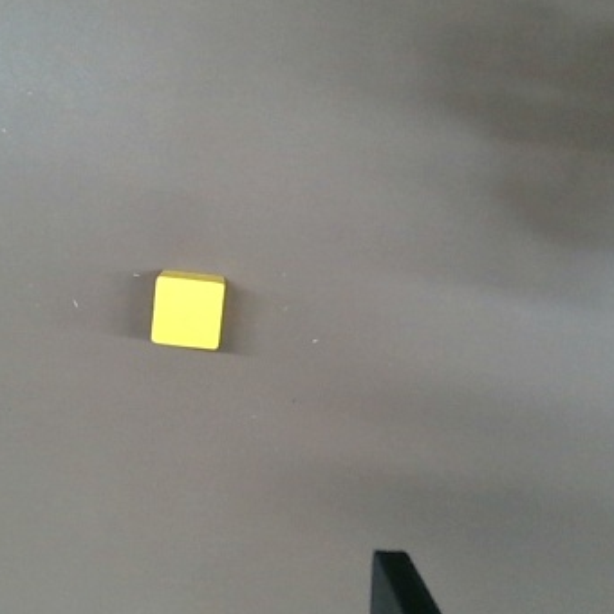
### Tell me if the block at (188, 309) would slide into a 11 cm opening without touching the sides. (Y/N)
Y

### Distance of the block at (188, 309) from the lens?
Looking through the camera, the block at (188, 309) is about 50.9 cm away.

